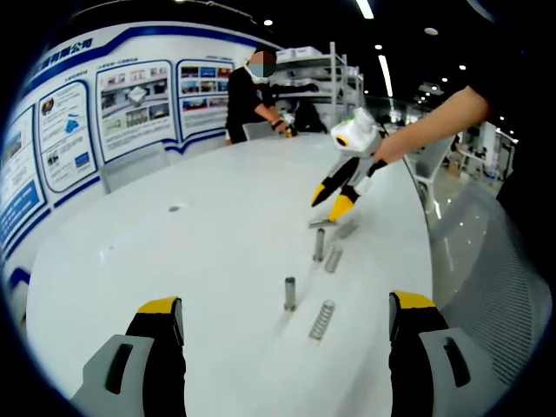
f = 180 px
Pixel column 234, row 68 has a depth from the camera of 2040 millimetres.
Pixel column 282, row 148 has a depth from the camera of 1038 millimetres.
Pixel column 392, row 158 has a depth from the camera of 296 millimetres.
Pixel column 234, row 288 has a depth from the camera of 240 millimetres.
Pixel column 205, row 210 has a depth from the camera of 432 millimetres.
Pixel column 295, row 365 has a depth from the camera of 147 millimetres.
The photo places pixel column 217, row 287 at a depth of 240 millimetres.
